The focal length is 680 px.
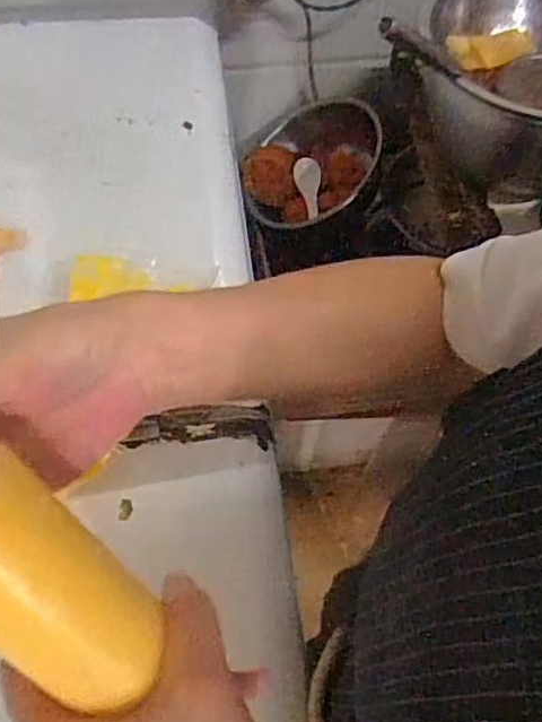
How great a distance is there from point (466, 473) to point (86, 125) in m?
0.58

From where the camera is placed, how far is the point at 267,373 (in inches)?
12.82

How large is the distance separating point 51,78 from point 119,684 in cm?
72.1

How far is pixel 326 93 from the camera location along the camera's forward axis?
1053 mm

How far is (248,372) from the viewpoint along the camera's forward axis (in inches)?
12.59

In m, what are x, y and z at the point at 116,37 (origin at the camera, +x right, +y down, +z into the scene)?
(-0.179, -0.374, 0.804)

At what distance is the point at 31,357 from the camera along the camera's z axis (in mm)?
239

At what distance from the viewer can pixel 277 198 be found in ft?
3.46

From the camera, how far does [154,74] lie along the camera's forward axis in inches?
30.70

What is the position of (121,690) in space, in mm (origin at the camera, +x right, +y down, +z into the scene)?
(-51, 113, 230)

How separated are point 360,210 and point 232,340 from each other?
0.69m

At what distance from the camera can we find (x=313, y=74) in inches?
40.60

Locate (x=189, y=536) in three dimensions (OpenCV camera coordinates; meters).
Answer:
(-0.063, 0.135, 0.520)

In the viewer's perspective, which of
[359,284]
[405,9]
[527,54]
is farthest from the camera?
[405,9]

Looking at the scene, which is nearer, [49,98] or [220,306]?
[220,306]

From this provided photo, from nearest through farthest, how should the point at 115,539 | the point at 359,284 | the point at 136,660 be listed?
the point at 136,660 → the point at 359,284 → the point at 115,539

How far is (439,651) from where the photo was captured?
318mm

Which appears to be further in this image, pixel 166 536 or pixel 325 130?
pixel 325 130

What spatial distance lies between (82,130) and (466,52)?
0.40 meters

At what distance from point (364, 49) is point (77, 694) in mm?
949

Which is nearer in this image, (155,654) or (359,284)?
(155,654)

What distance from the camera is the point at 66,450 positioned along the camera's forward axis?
27.4 centimetres

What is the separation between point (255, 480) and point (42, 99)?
507mm
